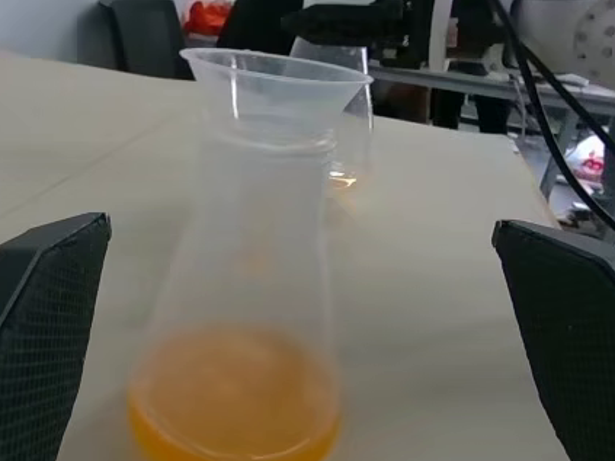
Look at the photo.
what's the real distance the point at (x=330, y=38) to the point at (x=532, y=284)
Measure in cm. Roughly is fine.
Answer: 30
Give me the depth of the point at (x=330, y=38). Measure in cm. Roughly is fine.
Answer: 36
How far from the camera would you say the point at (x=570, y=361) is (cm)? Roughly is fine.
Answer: 8
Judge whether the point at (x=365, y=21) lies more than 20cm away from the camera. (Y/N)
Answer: Y
